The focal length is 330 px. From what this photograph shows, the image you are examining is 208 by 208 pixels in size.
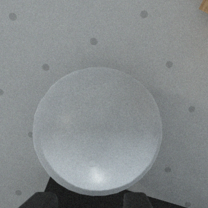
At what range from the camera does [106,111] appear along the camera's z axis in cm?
13.4

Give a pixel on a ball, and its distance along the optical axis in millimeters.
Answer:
(97, 131), 132 millimeters

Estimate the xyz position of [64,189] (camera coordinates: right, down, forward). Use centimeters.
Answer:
(-2.2, 4.9, 19.3)

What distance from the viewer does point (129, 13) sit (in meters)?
0.172

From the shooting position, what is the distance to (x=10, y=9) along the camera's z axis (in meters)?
0.176

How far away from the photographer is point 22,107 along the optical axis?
0.196m

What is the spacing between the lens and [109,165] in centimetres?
13.5

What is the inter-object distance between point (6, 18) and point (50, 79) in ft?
0.125

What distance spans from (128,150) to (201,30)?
0.080 metres

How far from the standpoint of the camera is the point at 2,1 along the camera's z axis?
0.175 m

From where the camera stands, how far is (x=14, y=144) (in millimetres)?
205

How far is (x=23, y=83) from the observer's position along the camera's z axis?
0.624 feet

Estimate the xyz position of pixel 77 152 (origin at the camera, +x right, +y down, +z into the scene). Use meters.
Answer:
(-0.010, 0.019, 0.134)
